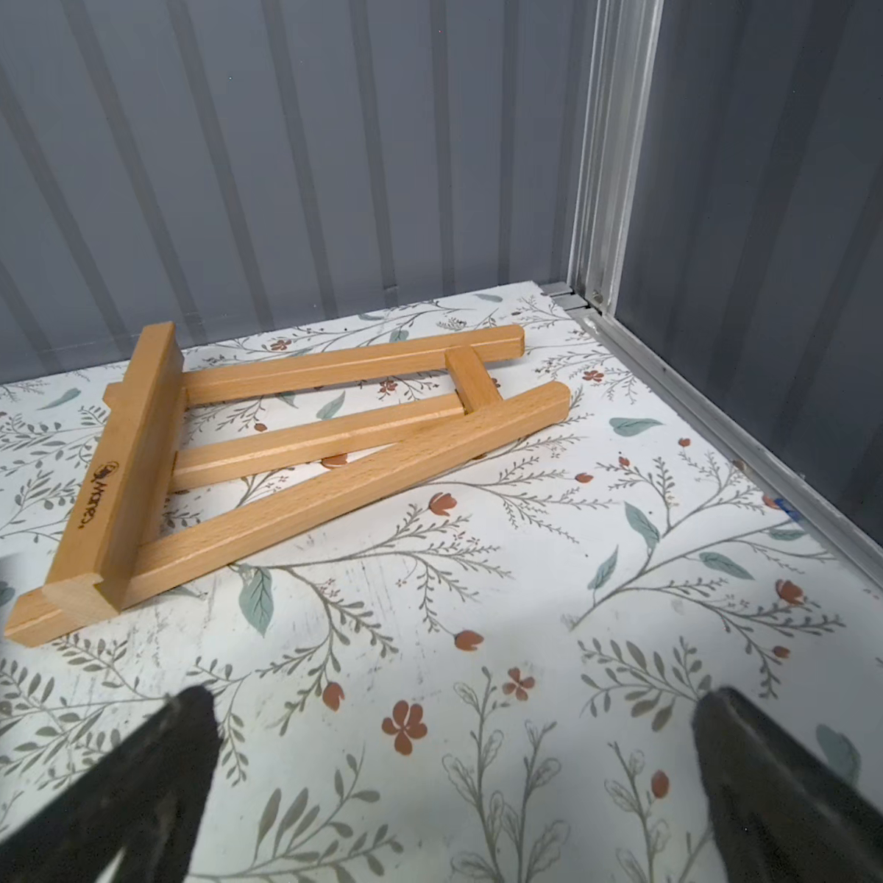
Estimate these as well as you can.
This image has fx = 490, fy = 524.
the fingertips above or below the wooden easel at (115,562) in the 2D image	below
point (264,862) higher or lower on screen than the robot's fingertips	lower
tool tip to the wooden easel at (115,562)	0.177 m
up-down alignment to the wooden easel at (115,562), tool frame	down: 0.046 m
